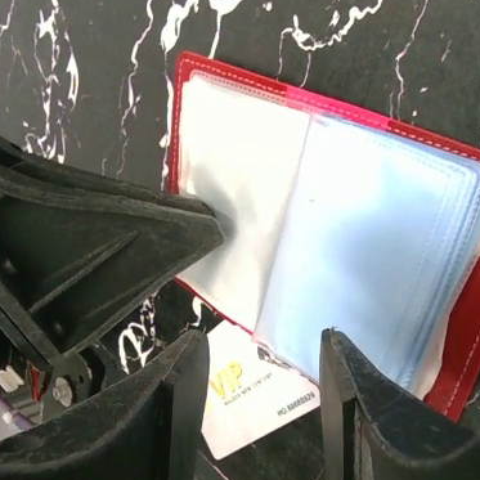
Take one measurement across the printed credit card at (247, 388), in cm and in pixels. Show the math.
Actual size ~ 5.4 cm
Edges: (215, 328), (271, 432)
Size in the image = sqrt((271 - 215)**2 + (432 - 328)**2) = 118 px
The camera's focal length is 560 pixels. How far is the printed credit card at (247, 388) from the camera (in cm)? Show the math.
Depth = focal length * actual size / size in the image = 560 * 5.4 / 118 = 25.6 cm
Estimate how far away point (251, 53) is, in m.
0.218
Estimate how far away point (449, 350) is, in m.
0.177
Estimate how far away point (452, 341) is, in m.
0.176
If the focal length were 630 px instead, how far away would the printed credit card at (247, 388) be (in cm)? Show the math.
Depth = focal length * actual size / size in the image = 630 * 5.4 / 118 = 28.8 cm
